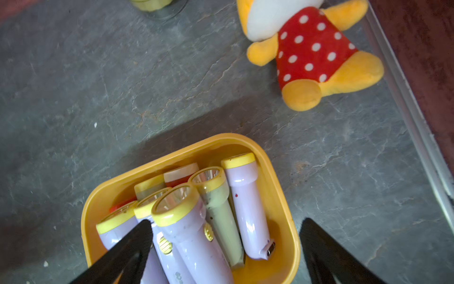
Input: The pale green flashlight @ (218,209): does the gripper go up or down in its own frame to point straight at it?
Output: down
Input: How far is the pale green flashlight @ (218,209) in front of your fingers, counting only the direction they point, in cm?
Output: 6.8
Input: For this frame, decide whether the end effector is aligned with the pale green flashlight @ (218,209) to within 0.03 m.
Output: nope
